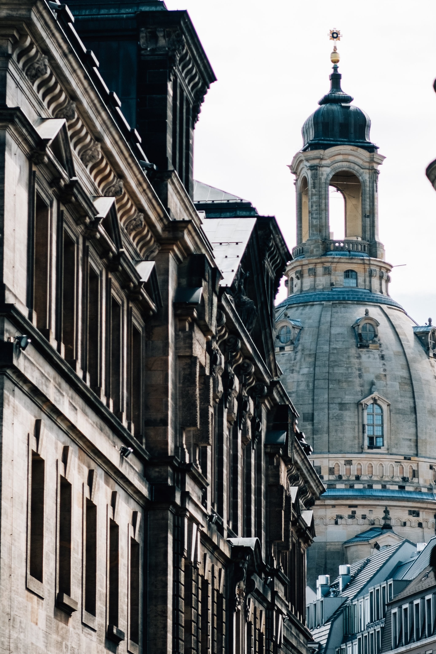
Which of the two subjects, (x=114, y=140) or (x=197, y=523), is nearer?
(x=114, y=140)

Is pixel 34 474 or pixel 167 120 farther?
pixel 167 120

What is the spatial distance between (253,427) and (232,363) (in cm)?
755

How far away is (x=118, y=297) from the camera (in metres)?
50.8

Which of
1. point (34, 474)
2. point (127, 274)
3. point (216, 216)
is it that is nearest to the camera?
point (34, 474)

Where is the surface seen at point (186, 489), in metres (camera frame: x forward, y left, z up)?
(56.19, 0.80, -4.19)

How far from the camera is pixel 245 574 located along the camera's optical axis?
2693 inches

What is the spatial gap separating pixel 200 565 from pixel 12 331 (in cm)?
2174

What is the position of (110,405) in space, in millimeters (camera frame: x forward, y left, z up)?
(49299, 2430, -1773)

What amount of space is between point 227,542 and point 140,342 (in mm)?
13209

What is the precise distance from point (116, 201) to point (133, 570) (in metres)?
8.78

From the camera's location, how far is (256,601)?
74.9 m

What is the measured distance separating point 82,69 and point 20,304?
6.17m

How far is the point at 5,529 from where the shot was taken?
123 feet

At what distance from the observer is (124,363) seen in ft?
168

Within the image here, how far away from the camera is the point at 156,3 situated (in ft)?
195

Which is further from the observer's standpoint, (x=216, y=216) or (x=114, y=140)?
(x=216, y=216)

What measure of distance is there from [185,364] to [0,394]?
1913 centimetres

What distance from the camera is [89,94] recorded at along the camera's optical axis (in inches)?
1772

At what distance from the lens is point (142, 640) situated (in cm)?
5252

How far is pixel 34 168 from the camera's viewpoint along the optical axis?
135 feet

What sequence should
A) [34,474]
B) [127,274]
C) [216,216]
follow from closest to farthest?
[34,474] → [127,274] → [216,216]

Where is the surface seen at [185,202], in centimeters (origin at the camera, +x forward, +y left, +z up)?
(5846, 88, 334)
